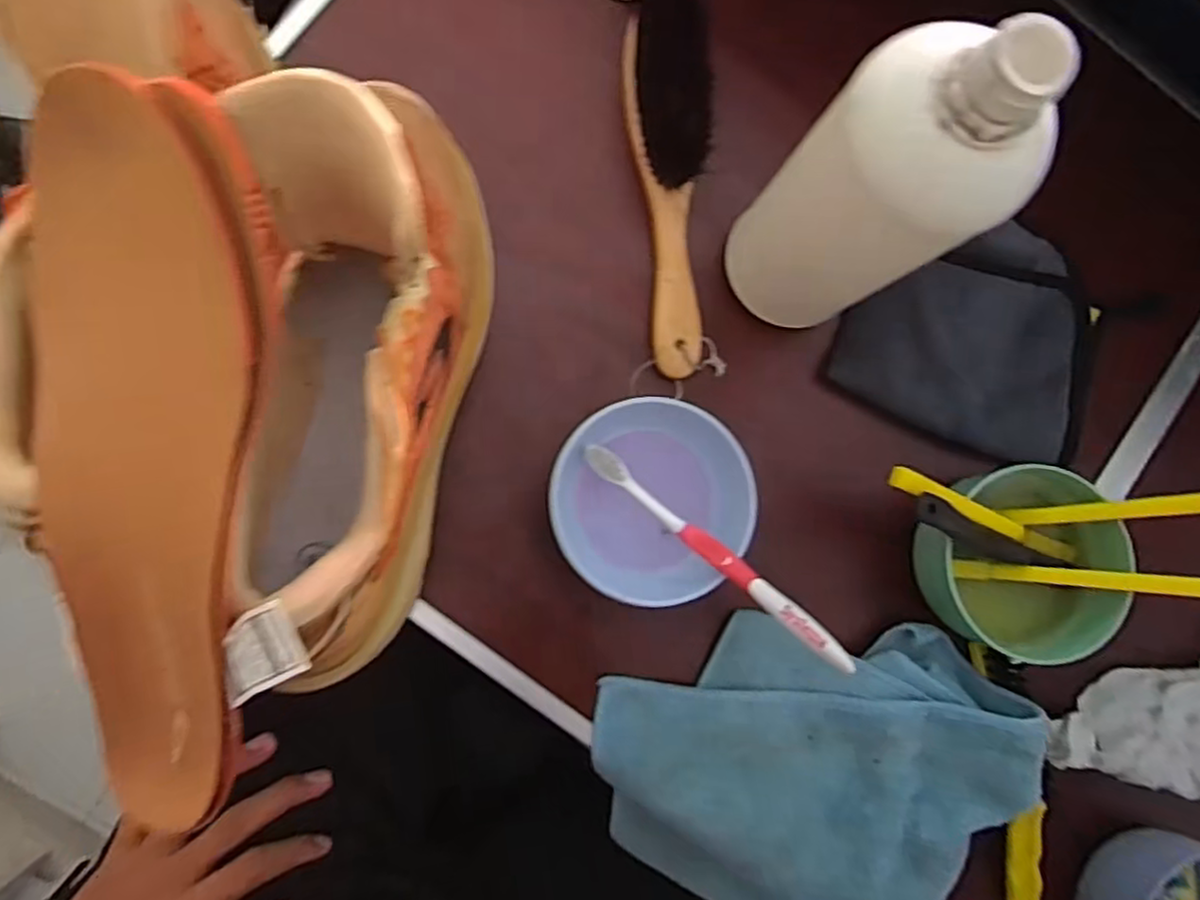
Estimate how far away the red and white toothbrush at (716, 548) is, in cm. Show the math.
Edges: (585, 448), (855, 669)
Real size across the view ≈ 19.1 cm
Size in the image = sqrt((855 - 585)^2 + (669 - 448)^2) = 349 px
Focal length ≈ 710 px
Depth = focal length * real size / size in the image = 710 * 19.1 / 349 = 38.9 cm
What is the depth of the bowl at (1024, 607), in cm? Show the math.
Edges: (911, 565), (1136, 565)
Real size across the view ≈ 14.1 cm
Size in the image = 1136 - 911 = 225 px
Depth = focal length * real size / size in the image = 710 * 14.1 / 225 = 44.5 cm
